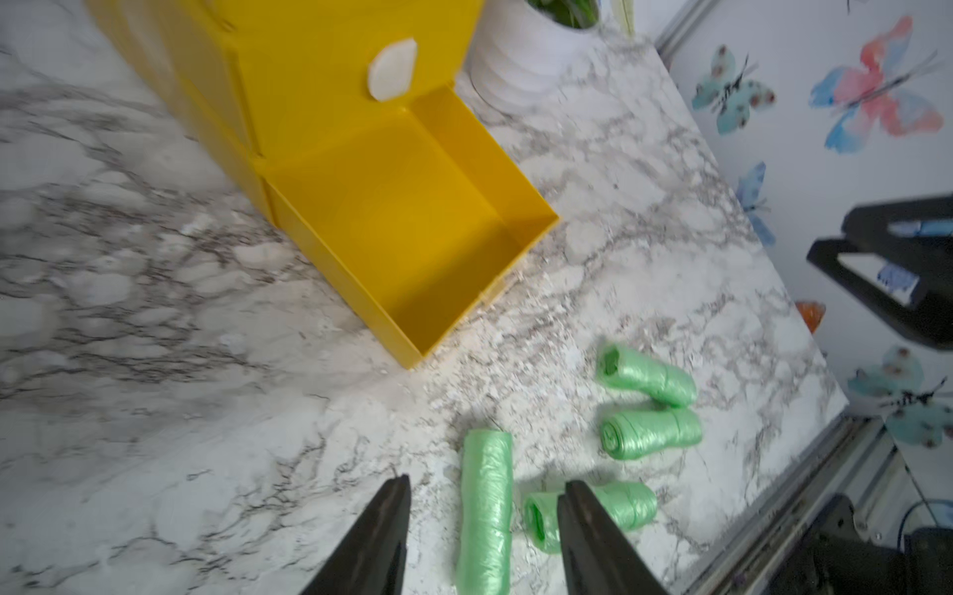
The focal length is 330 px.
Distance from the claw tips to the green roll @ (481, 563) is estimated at 0.169 metres.
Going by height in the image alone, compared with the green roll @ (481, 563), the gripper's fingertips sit higher.
